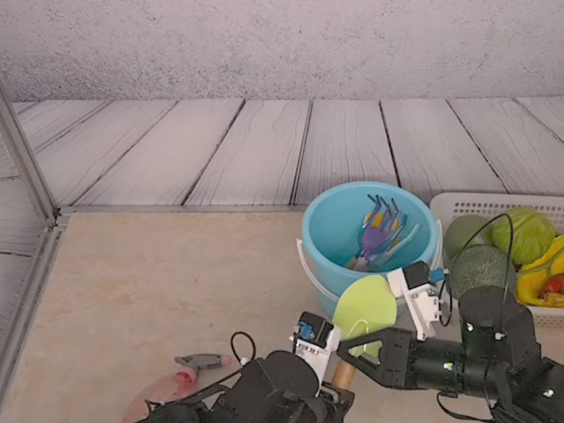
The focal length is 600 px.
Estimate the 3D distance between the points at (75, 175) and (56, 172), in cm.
3.6
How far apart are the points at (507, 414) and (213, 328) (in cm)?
59.0
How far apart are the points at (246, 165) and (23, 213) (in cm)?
45.3
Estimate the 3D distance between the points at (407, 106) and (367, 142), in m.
0.10
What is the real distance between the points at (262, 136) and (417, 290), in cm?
55.4
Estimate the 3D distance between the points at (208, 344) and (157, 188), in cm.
38.2
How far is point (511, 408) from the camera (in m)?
0.58
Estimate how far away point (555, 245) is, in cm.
102.4
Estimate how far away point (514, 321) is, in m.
0.57
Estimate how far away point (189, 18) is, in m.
0.97
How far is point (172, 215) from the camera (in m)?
1.24
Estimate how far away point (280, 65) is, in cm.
102.9
